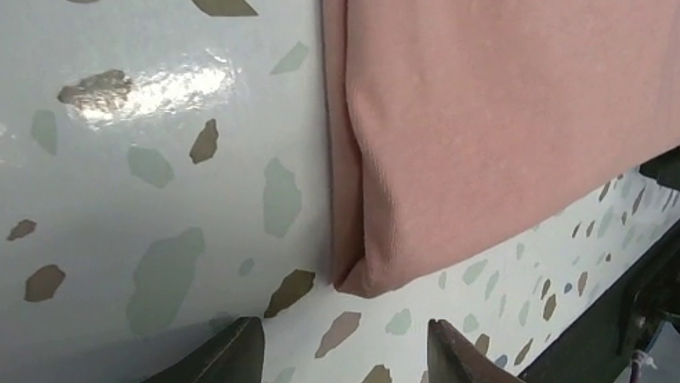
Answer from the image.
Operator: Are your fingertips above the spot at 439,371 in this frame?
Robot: Yes.
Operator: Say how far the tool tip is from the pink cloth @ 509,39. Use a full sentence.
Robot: The distance from the fingertips to the pink cloth @ 509,39 is 3.9 inches.
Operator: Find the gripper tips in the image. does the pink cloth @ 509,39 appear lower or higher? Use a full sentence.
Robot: The pink cloth @ 509,39 is higher in the image.
